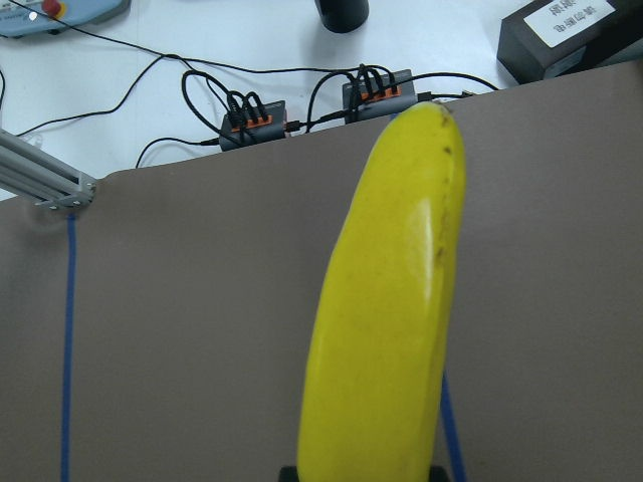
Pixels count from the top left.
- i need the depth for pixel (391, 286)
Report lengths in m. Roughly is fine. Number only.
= 0.12
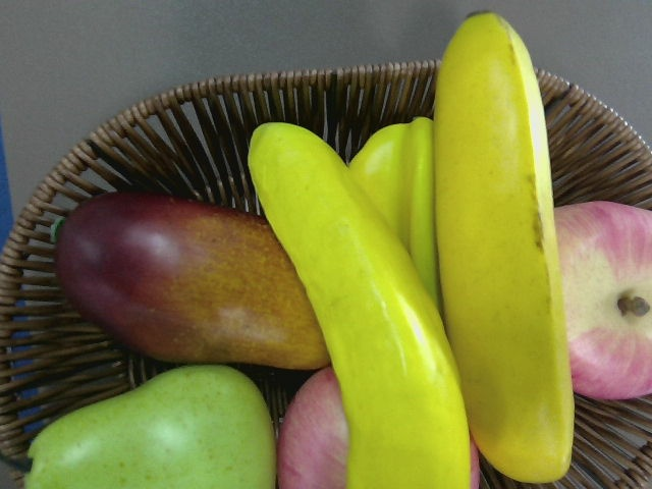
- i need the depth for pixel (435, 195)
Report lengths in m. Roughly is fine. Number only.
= 0.17
